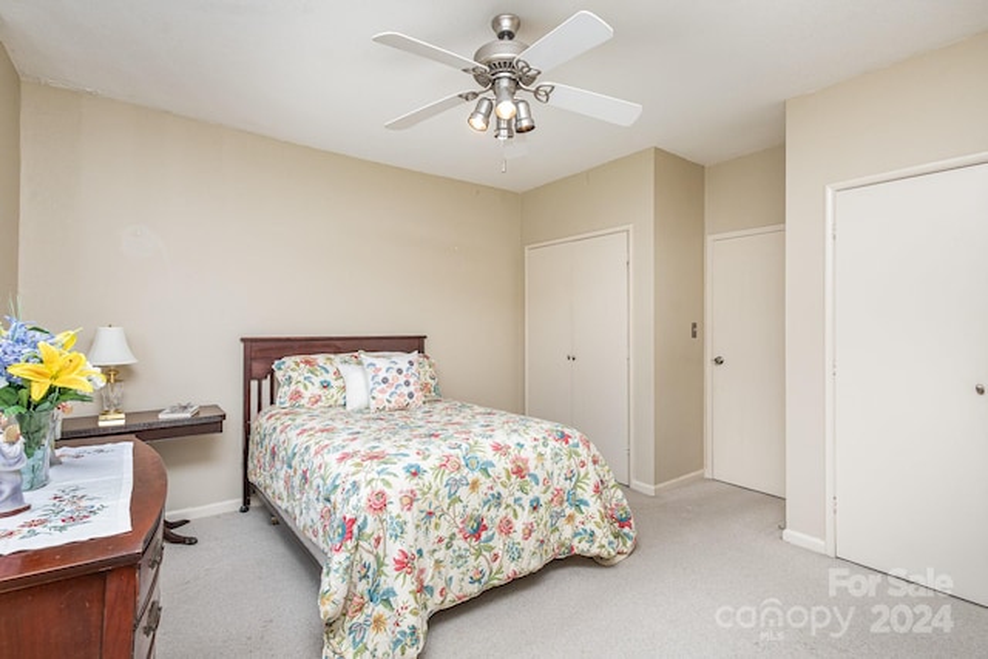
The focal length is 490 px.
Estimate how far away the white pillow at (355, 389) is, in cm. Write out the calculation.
Opposite edges: (350, 363), (359, 410)
Actual size ≈ 30.8 cm
Apparent size = sqrt((359 - 350)^2 + (410 - 363)^2) = 48 px
Distance from the camera = focal length * actual size / apparent size = 490 * 30.8 / 48 = 314.4 cm
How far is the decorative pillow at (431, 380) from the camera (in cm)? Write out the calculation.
Opposite edges: (424, 354), (433, 400)
Actual size ≈ 34.6 cm
Apparent size = sqrt((433 - 424)^2 + (400 - 354)^2) = 47 px
Distance from the camera = focal length * actual size / apparent size = 490 * 34.6 / 47 = 360.7 cm
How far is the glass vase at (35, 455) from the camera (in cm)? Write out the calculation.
Opposite edges: (35, 410), (42, 487)
Actual size ≈ 19.3 cm
Apparent size = sqrt((42 - 35)^2 + (487 - 410)^2) = 77 px
Distance from the camera = focal length * actual size / apparent size = 490 * 19.3 / 77 = 122.8 cm
